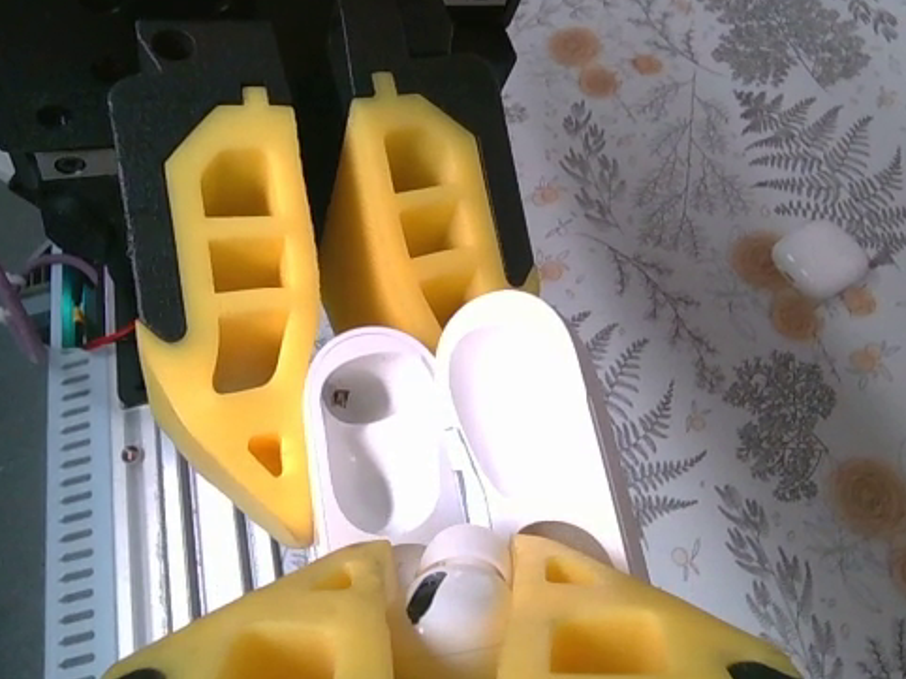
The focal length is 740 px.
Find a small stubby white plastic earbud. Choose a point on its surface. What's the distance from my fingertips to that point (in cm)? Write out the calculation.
Where the fingertips would meet: at (443, 582), depth ≈ 9.3 cm
Small stubby white plastic earbud: at (818, 256), depth ≈ 42.5 cm
Ahead = object depth - fingertip depth = 42.5 - 9.3 = 33.2 cm
Right of the fingertips ≈ 22.3 cm
Down from the fingertips ≈ -6.2 cm
Total distance = √(ahead² + right² + down²) = √(33.2² + 22.3² + (-6.2)²) = 40.5 cm
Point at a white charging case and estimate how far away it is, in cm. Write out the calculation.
Position in the image: (485, 433)
Edges: (309, 435), (611, 435)
Apparent span = 611 - 309 = 302 px
Physical span ≈ 4.0 cm
Distance = focal length × physical span / apparent span = 740 × 4.0 / 302 = 9.8 cm
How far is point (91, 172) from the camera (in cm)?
15.5
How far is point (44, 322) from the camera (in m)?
0.488
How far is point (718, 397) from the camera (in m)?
0.413
